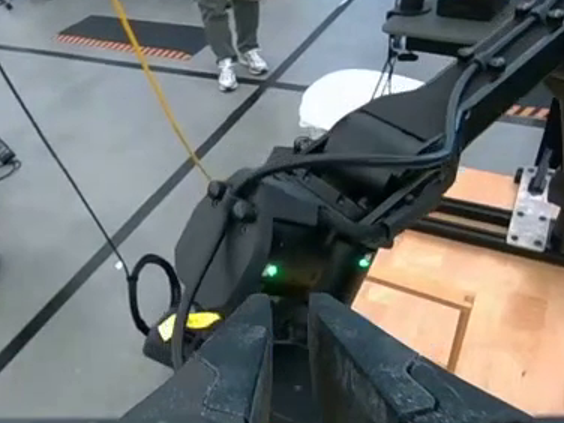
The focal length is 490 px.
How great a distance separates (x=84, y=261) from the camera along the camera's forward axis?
6.438 feet

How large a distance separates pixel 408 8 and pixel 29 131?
245.7cm

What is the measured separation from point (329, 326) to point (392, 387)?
2.4 cm

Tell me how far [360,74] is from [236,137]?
3.484 feet

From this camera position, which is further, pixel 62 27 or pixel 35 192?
pixel 62 27

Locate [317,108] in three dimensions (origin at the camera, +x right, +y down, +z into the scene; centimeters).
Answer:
(10.4, -31.2, 149.9)

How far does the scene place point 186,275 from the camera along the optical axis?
0.876 ft

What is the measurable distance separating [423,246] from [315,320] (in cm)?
69.3

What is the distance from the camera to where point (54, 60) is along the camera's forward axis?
11.227ft

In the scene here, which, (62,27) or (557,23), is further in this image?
(62,27)

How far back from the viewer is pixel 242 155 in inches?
94.30

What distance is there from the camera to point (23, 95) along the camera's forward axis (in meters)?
3.087

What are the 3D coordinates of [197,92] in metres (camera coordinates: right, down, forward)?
(-0.511, -0.711, 2.901)

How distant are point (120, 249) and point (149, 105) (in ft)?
3.770

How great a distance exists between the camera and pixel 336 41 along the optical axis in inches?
125.98

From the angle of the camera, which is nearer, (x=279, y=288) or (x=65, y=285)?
(x=279, y=288)

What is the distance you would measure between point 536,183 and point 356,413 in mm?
813

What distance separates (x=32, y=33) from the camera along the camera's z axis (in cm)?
385.0

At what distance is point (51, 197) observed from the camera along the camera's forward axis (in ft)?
7.545

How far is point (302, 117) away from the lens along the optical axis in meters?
1.508

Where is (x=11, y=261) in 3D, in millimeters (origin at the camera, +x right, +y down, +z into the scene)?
(-1164, 215, 2002)

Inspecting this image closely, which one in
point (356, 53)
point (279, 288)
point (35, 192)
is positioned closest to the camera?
point (279, 288)

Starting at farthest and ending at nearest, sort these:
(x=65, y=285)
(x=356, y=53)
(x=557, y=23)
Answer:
1. (x=356, y=53)
2. (x=65, y=285)
3. (x=557, y=23)
